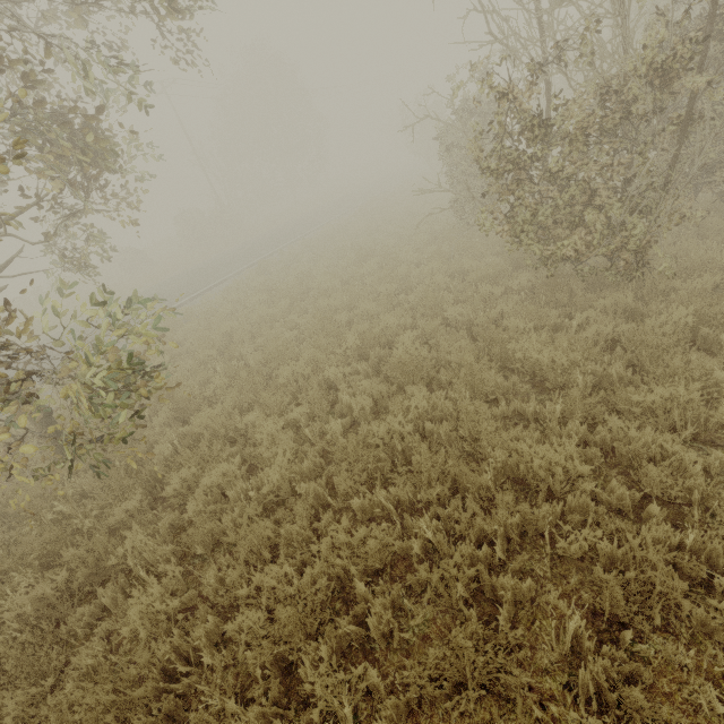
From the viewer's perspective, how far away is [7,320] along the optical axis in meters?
4.00

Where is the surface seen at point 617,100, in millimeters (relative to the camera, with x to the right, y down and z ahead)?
(3774, -3874, 5355)

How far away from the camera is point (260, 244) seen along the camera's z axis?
22.7 m

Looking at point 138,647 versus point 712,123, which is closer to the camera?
point 138,647

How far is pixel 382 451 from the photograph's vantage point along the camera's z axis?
191 inches

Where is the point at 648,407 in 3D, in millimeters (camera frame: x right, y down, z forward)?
(3265, 522, 4121)

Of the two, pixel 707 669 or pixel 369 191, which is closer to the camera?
pixel 707 669

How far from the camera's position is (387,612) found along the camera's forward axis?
123 inches

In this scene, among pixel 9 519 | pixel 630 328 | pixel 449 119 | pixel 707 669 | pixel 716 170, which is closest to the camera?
pixel 707 669

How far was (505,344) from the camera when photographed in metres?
5.81

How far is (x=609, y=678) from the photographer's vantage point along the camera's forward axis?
2514 mm

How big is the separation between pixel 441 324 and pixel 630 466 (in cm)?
461

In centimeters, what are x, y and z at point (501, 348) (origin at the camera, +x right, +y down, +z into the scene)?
(229, -21, 593)

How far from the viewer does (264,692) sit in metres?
2.97

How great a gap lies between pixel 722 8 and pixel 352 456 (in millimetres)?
8940

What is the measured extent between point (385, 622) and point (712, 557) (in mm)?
2697

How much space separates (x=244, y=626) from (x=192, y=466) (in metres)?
2.42

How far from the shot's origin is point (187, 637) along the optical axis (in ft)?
11.0

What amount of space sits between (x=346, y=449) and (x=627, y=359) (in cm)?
397

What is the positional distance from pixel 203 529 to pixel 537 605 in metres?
3.71

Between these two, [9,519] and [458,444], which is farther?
[9,519]

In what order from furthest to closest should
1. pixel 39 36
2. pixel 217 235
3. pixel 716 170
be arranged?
pixel 217 235 → pixel 716 170 → pixel 39 36

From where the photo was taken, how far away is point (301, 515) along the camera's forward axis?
14.0 ft
